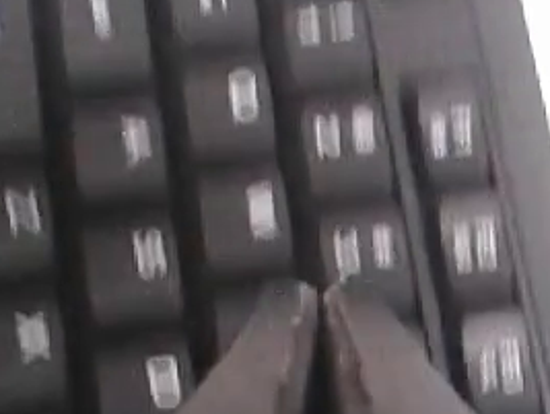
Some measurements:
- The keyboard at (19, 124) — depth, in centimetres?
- Around 16.6 cm.
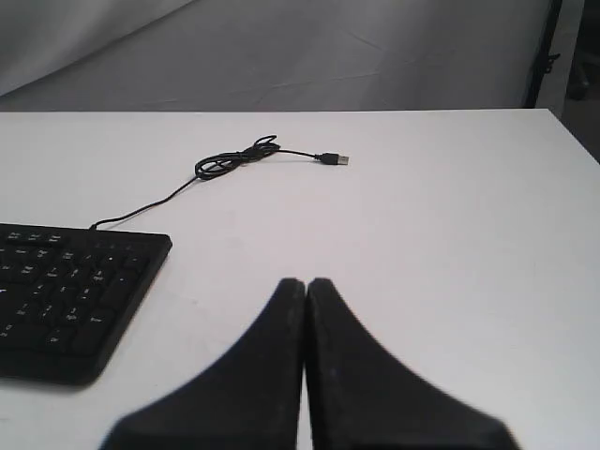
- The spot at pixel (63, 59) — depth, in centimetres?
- Around 105.9 cm.
